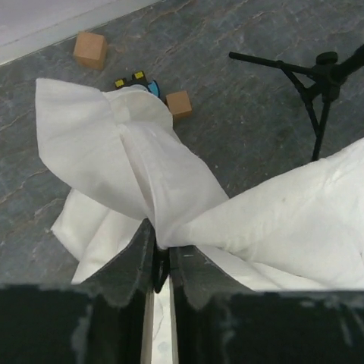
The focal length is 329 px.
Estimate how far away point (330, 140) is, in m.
0.41
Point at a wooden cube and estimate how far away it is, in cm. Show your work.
Location: (89, 50)
Opposite edges: (86, 66), (94, 33)
Size in pixels = √((94 − 86)² + (66 − 33)²) = 34 px
True size ≈ 3.8 cm
Distance from the camera = focal length × true size / size in pixels = 329 × 3.8 / 34 = 36.8 cm
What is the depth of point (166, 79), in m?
0.40
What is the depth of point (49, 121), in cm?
14.7
